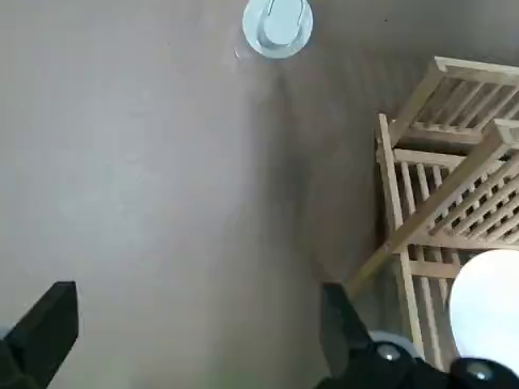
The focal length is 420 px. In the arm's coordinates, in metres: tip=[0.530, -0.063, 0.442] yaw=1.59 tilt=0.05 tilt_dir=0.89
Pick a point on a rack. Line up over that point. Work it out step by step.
Rack: pixel (456, 181)
Where the gripper would land: (209, 140)
Offset right in the image: about 0.229 m
Offset up in the image: about -0.010 m
Image right, in the arm's axes = (cos(yaw), sin(yaw)) = (cos(1.59), sin(1.59)) = (-0.019, 1.000)
Image up, in the arm's axes = (-sin(yaw), cos(yaw)) = (-1.000, -0.019)
Move = offset right * image right + offset up * image up = 0.229 * (-0.019, 1.000) + (-0.010) * (-1.000, -0.019) = (0.006, 0.229) m
New position = tip + move = (0.530, -0.063) + (0.006, 0.229) = (0.536, 0.166) m
Length of the move = sqrt(0.006^2 + 0.229^2) = 0.229 m
Lined up to begin with (within 0.02 m)? 0.229 >= 0.02, so no
